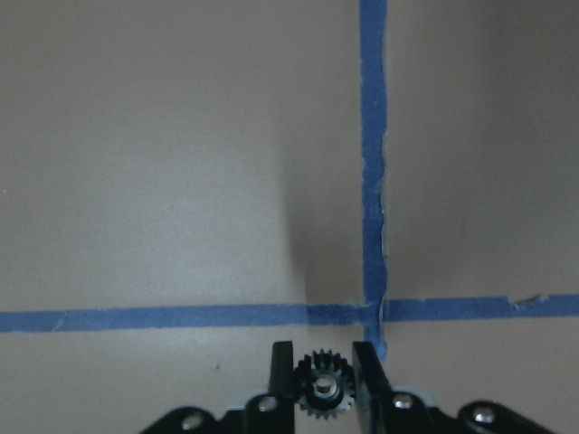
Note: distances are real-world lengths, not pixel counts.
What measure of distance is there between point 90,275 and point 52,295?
2.1 cm

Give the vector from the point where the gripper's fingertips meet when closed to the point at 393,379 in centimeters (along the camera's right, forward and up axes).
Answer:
(3.4, 2.6, -1.4)

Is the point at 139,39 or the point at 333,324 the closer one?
the point at 139,39

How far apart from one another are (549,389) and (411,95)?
141mm

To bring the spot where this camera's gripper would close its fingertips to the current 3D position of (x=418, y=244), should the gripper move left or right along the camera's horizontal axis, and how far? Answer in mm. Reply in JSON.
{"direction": "right", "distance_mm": 40}

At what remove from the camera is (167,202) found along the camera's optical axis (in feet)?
0.576

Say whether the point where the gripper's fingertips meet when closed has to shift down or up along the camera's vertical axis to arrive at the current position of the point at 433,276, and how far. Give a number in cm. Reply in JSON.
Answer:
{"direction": "up", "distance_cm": 3.3}

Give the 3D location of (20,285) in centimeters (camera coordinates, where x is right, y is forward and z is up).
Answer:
(-12.1, 18.7, -3.0)

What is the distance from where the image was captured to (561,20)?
15.3 cm

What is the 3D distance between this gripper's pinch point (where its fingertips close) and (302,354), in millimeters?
27

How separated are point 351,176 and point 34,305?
152mm

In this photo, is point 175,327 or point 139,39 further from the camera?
point 175,327

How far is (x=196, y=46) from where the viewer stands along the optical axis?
162mm

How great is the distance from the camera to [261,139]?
0.551 ft

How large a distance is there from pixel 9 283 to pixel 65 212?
0.044 meters

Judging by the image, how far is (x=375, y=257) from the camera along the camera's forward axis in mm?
175

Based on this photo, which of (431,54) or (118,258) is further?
(118,258)

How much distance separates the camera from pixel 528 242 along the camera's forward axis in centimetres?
17.1

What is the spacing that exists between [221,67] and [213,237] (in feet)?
0.224

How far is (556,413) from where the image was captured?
0.186 m

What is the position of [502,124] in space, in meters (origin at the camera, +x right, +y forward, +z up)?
(0.081, 0.162, 0.036)

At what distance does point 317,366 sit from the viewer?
0.493 feet

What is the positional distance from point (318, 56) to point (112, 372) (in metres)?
0.165

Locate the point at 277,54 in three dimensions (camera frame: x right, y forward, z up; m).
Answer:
(-0.005, 0.161, 0.062)

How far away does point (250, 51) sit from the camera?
161mm
